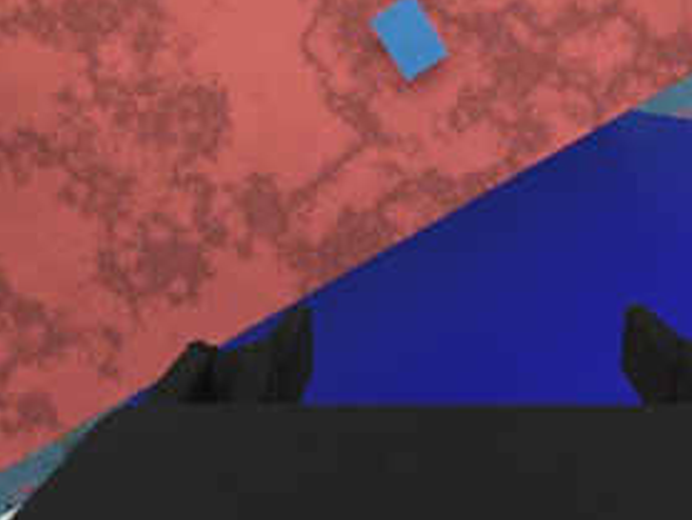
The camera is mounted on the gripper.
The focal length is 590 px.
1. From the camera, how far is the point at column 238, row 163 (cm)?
50.2cm
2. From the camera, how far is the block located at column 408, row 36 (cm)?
41.8cm
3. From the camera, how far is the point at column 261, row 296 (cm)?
53.5cm
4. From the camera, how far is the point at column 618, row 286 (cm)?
55.7cm
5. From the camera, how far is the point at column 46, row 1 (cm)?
48.3cm
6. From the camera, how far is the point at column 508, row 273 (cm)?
75.5cm
